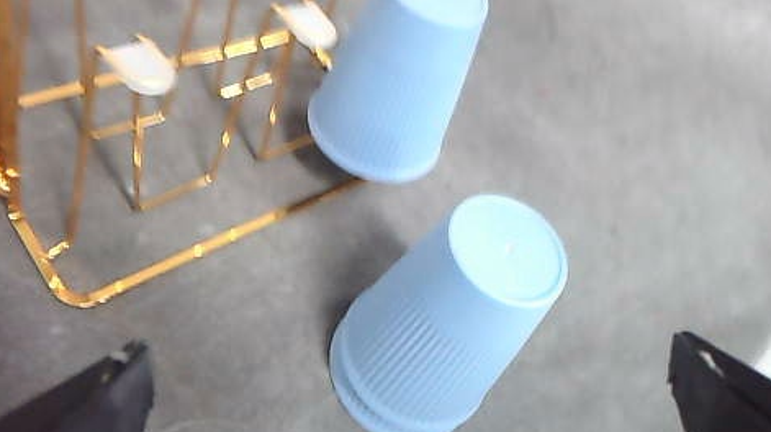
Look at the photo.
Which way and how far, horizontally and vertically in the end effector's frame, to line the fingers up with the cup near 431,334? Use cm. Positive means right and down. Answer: (0.7, 10.1)
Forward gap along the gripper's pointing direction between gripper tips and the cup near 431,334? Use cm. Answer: 16.9
